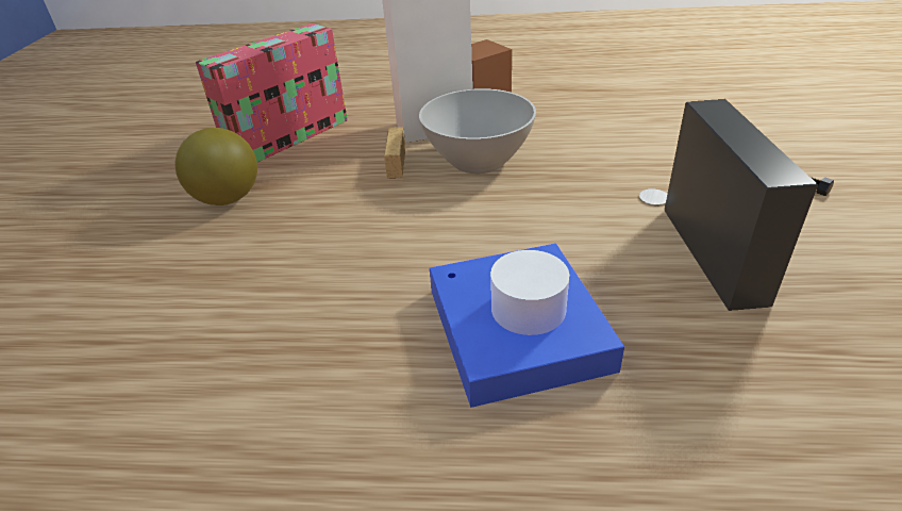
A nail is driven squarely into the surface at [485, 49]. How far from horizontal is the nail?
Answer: 90°
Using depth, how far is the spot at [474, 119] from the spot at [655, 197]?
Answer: 19.2 cm
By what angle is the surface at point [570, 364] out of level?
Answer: 89°
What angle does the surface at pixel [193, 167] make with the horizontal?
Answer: 62°
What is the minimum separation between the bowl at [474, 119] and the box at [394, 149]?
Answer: 2.5 cm
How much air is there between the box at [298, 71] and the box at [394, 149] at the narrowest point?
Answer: 8.9 cm
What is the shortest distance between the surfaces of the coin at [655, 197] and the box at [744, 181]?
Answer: 0.8 cm
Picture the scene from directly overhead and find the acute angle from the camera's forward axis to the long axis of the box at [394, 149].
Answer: 2°
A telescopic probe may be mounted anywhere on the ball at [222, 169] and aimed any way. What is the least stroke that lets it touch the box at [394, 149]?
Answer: 11.1 cm
